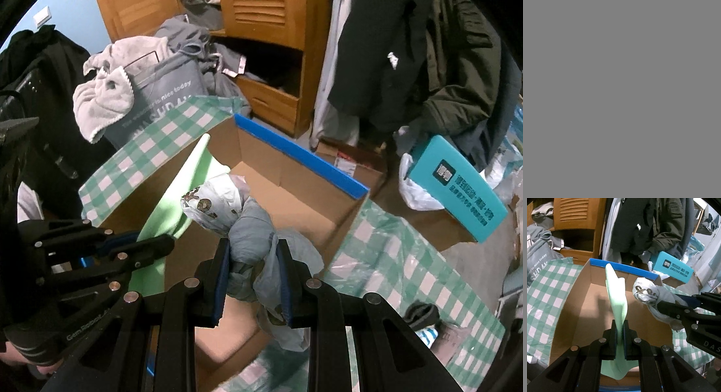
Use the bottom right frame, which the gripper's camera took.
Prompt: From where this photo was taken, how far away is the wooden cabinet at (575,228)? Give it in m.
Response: 0.467

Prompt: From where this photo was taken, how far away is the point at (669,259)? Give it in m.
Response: 0.499

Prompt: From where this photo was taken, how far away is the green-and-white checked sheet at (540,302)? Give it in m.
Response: 0.227

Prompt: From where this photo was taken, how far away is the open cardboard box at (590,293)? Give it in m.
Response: 0.302

